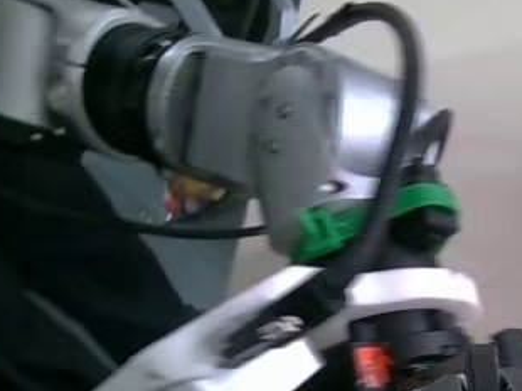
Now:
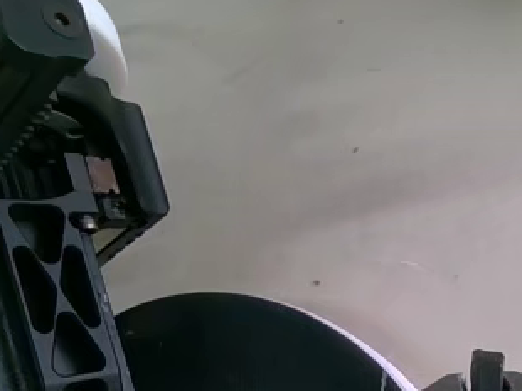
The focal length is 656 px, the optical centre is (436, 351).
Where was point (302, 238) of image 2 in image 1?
out of view
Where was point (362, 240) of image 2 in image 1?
out of view
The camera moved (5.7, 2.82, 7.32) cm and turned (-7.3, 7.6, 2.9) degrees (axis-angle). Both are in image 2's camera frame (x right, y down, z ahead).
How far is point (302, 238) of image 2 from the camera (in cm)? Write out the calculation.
Match in image 1: out of view, so can't triangulate
Depth ≈ 19.8 cm
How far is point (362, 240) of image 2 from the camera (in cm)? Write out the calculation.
Match in image 1: out of view, so can't triangulate
Depth ≈ 19.5 cm
